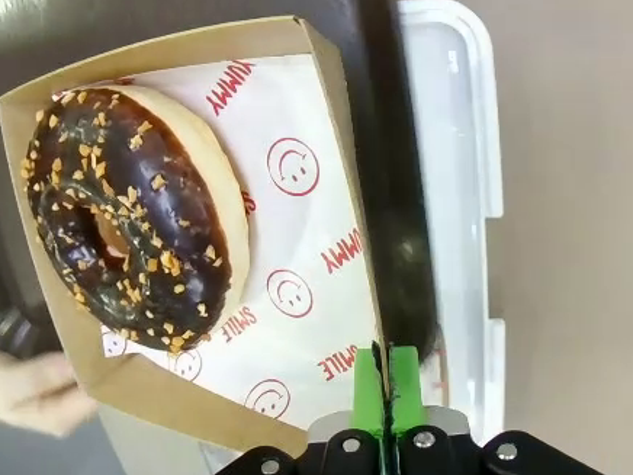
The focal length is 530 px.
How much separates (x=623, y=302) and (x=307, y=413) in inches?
15.62

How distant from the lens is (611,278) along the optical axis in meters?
0.437

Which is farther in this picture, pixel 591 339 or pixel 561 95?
pixel 591 339

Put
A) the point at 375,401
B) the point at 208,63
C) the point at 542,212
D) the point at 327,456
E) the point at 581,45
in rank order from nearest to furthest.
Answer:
the point at 327,456 → the point at 375,401 → the point at 208,63 → the point at 581,45 → the point at 542,212

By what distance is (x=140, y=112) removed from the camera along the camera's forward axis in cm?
13.3

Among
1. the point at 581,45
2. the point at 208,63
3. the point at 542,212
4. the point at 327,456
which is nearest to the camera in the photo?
the point at 327,456

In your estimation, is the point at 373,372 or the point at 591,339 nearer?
the point at 373,372

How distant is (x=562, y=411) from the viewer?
0.499 meters

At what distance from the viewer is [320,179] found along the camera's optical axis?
0.152 meters

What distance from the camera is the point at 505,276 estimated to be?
45.9 centimetres

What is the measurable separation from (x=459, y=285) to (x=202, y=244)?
36.7 centimetres

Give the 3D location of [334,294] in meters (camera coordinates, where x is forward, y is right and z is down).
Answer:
(0.163, 0.006, 0.018)

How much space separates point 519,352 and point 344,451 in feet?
1.412

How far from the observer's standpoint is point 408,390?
12.7 centimetres

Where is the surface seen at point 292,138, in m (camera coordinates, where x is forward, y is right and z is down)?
(0.150, -0.007, -0.028)

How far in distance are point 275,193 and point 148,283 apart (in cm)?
4.6

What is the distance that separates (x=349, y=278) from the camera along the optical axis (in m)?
0.160

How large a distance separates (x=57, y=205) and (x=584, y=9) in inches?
16.04

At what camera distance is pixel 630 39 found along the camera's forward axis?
36.2 cm

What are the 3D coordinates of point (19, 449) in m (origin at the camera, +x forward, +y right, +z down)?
(2.253, -1.531, 1.088)

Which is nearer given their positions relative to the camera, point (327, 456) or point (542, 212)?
point (327, 456)

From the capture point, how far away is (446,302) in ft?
1.555

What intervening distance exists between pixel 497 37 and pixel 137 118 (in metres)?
0.347
